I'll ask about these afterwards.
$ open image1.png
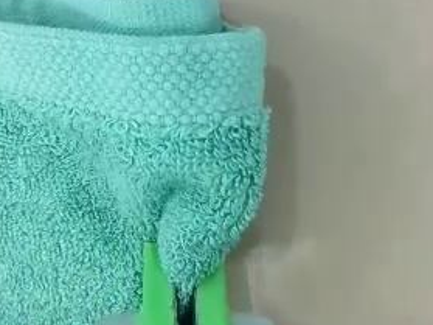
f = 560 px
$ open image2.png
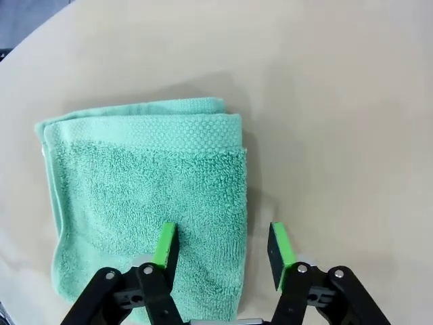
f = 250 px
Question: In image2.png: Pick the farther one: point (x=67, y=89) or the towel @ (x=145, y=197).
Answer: In terms of distance to the camera, between point (x=67, y=89) and the towel @ (x=145, y=197) the larger belongs to point (x=67, y=89).

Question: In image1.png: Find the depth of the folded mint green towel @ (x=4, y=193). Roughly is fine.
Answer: The estimated depth of the folded mint green towel @ (x=4, y=193) from the camera is 15 cm.

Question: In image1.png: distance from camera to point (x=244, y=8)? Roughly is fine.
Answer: The camera is separated from point (x=244, y=8) by 15 cm.

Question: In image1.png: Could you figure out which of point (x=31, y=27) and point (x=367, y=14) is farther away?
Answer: Measured from the camera, the farther of point (x=31, y=27) and point (x=367, y=14) is point (x=367, y=14).

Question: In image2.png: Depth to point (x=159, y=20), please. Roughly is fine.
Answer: The picture puts point (x=159, y=20) at a depth of 15 cm.

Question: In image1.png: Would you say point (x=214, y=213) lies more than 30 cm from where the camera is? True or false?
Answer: False.

